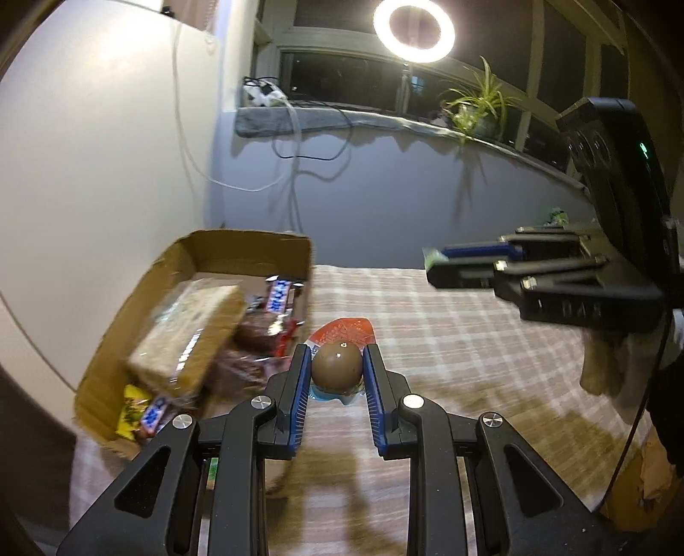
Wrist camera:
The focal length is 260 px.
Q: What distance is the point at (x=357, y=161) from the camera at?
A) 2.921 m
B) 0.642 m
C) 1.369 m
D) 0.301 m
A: B
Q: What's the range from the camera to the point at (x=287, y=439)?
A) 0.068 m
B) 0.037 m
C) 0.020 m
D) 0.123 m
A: A
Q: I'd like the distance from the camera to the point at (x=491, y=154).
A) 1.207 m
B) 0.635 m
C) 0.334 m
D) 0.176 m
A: B
